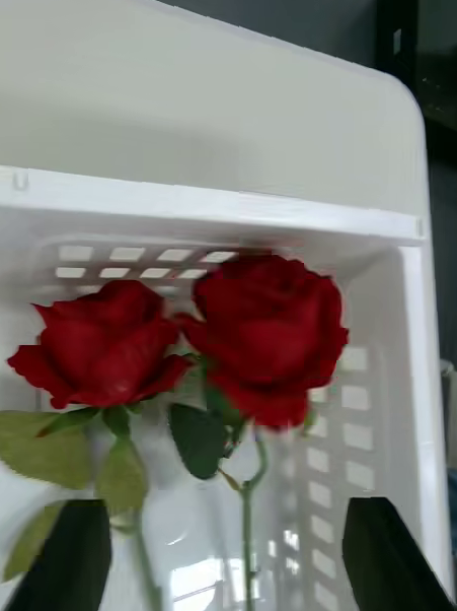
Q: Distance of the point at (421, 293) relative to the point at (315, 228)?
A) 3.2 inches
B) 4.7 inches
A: A
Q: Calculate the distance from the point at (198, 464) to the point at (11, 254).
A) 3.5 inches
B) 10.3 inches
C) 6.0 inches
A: C
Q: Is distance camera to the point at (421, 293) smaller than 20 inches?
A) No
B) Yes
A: B
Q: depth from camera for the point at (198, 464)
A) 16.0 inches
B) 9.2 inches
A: B
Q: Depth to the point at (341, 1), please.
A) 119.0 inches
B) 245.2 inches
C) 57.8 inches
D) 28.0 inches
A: C
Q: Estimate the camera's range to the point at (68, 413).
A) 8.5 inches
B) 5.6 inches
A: A
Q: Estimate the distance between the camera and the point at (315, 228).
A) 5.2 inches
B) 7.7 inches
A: B
